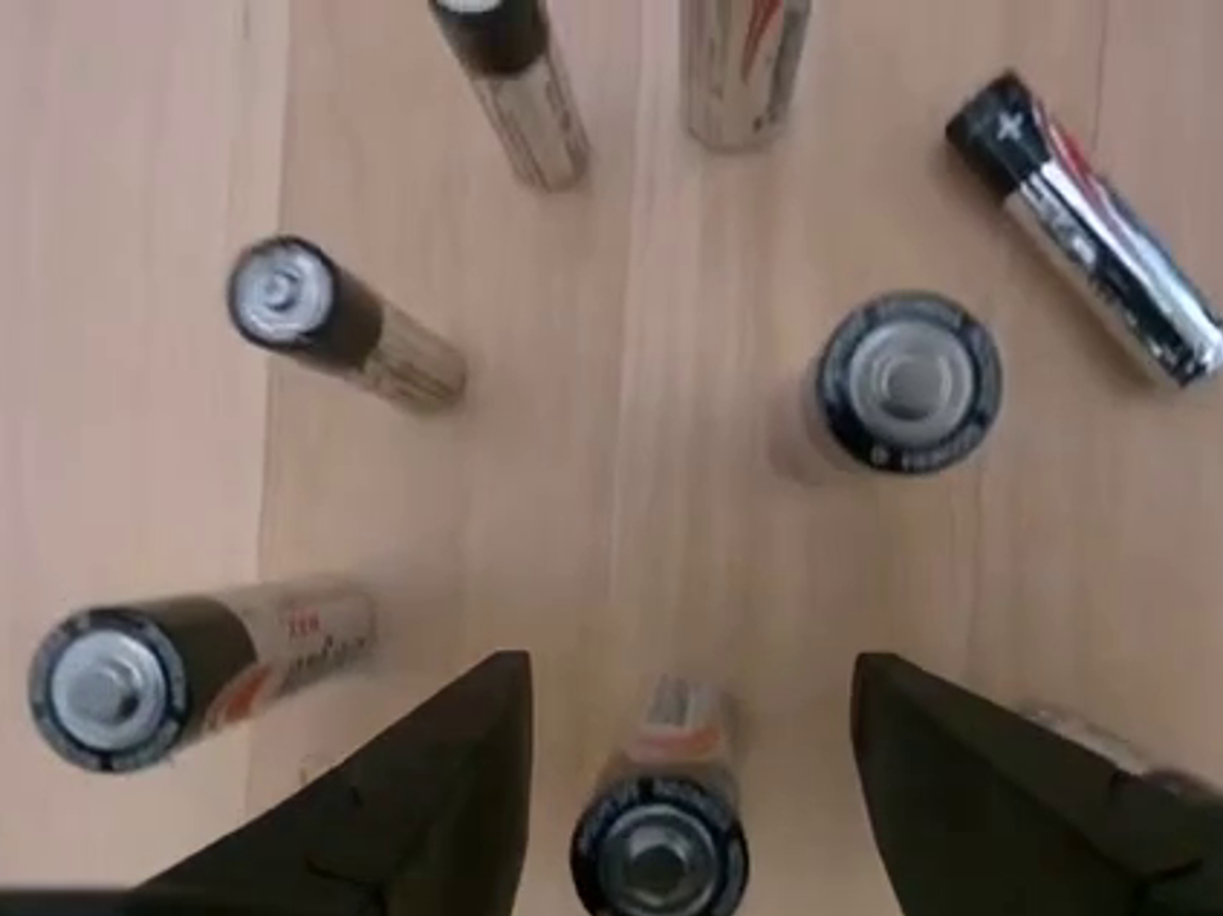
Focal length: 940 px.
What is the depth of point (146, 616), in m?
0.08
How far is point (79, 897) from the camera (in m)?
0.03
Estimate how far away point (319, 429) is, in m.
0.13
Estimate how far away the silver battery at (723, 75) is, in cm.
11.1
